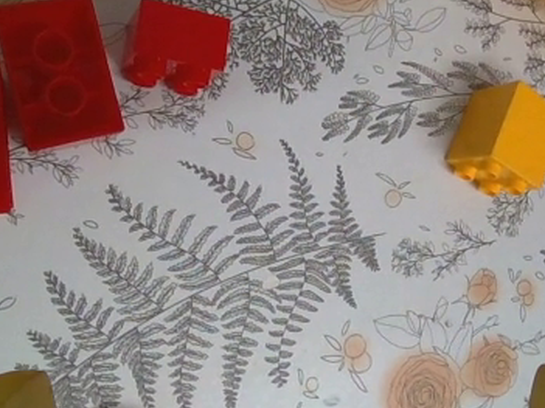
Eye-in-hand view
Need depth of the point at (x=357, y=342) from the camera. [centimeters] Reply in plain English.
The point at (x=357, y=342) lies at roughly 26.4 cm from the camera.

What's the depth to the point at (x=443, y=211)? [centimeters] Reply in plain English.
In this image, the depth of the point at (x=443, y=211) is roughly 28.1 cm.

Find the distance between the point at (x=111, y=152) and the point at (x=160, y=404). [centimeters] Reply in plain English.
The Euclidean distance from the point at (x=111, y=152) to the point at (x=160, y=404) measures 9.6 cm.

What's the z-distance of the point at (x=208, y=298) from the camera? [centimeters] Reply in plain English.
The point at (x=208, y=298) is at a depth of 23.9 cm.

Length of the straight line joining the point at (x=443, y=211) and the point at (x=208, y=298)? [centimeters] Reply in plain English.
The distance separating the point at (x=443, y=211) and the point at (x=208, y=298) is roughly 11.7 cm.

